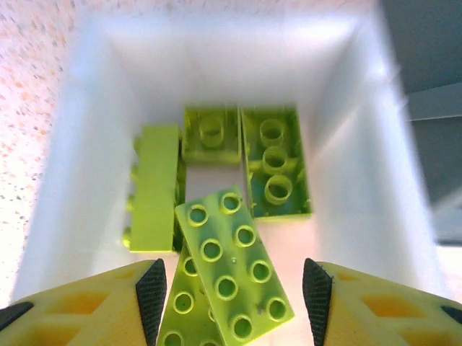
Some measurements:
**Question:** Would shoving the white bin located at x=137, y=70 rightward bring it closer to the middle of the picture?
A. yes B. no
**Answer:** A

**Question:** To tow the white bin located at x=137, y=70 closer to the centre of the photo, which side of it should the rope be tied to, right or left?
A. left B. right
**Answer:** B

